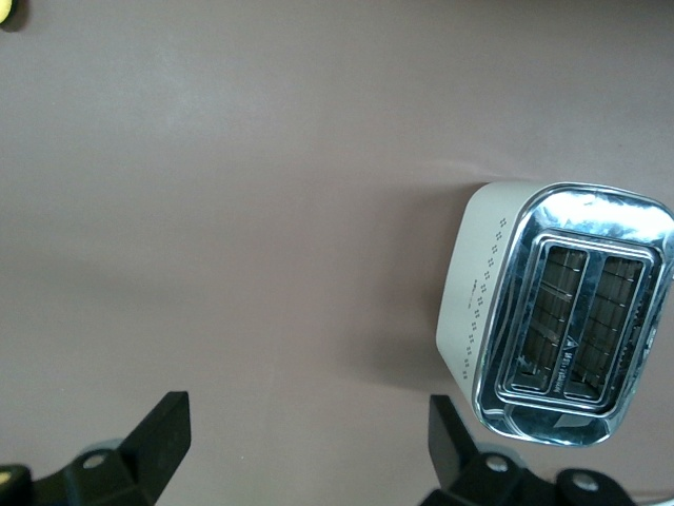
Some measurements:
[INFO] camera depth of point (594,454): 59.5cm
[INFO] the cream-white chrome-topped toaster located at (479,296) camera range: 40.4cm
[INFO] point (260,138) depth estimate: 50.8cm
[INFO] point (590,202) observed depth: 34.9cm
[INFO] far object point (159,143) vs point (331,455): point (331,455)
[INFO] the cream-white chrome-topped toaster located at (479,296) ↔ point (590,202) distance: 12.8cm
[INFO] point (258,255)–point (331,455) distance: 31.3cm
